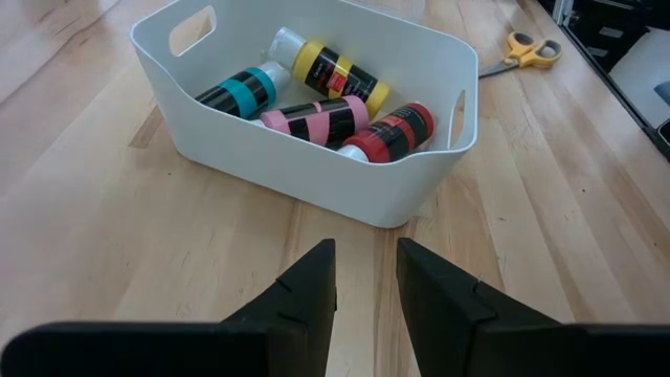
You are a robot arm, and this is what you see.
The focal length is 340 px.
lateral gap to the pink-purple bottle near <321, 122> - 2.1 cm to the left.
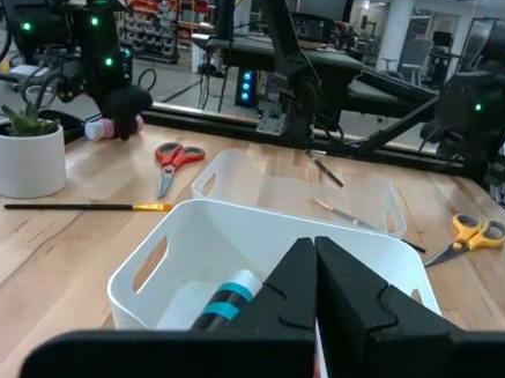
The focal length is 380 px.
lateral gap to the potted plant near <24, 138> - 28.6 cm to the left.
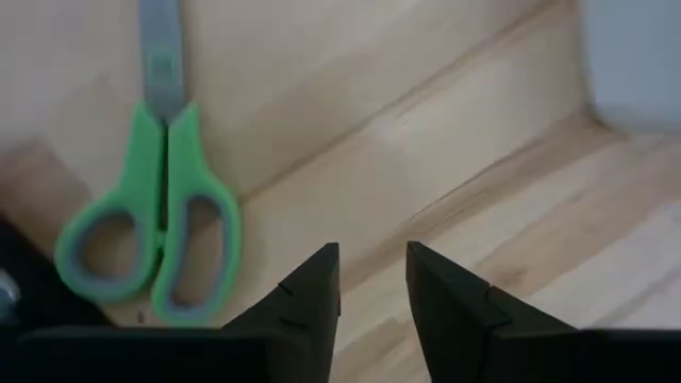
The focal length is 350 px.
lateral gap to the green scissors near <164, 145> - 8.7 cm to the left.
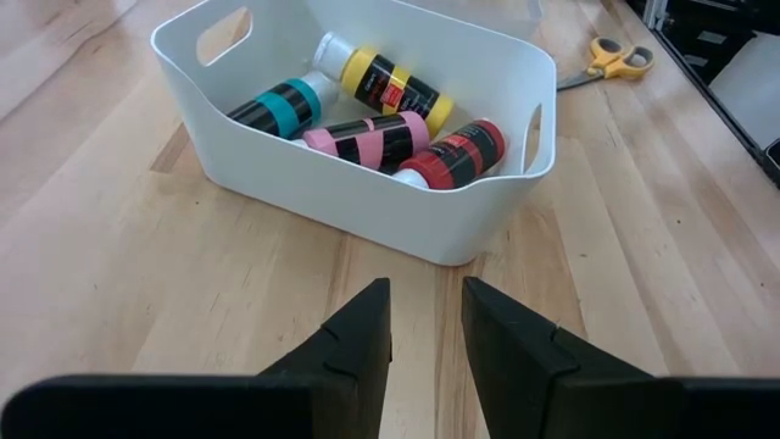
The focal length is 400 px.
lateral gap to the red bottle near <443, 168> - 1.7 cm to the right.
